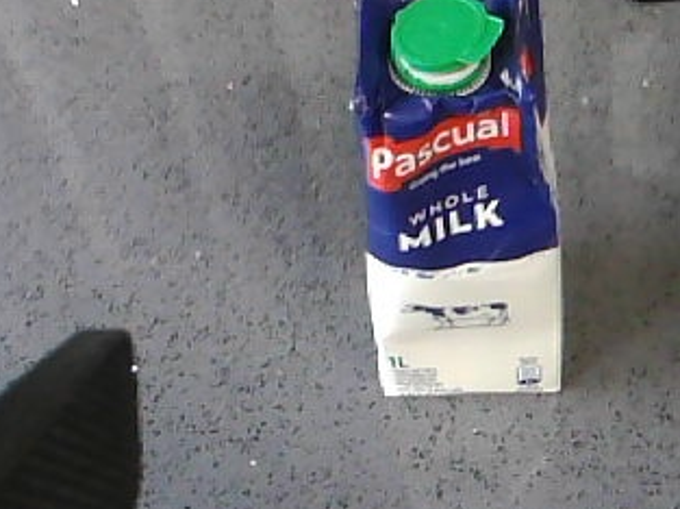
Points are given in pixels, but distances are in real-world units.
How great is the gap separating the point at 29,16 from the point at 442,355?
0.352 metres

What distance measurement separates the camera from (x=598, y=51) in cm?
56.4

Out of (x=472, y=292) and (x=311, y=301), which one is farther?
(x=311, y=301)

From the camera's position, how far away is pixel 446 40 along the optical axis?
312mm

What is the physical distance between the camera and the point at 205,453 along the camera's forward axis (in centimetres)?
46.3

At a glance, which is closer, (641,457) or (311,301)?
(641,457)

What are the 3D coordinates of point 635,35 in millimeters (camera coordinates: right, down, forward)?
(162, -119, 566)

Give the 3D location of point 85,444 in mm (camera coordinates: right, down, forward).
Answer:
(-22, 16, 100)

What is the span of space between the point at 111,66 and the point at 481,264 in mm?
313

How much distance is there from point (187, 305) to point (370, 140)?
0.210 m

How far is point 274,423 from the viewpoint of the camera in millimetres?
464

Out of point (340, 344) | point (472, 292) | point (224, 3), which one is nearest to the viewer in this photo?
point (472, 292)

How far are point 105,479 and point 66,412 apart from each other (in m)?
0.012

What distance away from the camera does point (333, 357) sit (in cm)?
47.8

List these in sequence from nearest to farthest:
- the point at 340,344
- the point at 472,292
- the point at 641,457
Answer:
the point at 472,292
the point at 641,457
the point at 340,344

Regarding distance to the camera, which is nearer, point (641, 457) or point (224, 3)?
point (641, 457)

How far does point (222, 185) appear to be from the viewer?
543 mm

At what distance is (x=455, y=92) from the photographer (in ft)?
1.045

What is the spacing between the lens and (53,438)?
9.4 centimetres

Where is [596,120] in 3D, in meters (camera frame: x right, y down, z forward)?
(0.131, -0.068, 0.536)

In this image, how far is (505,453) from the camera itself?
17.26 inches

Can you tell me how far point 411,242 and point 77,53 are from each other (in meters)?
0.330

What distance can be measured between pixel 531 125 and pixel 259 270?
213 millimetres
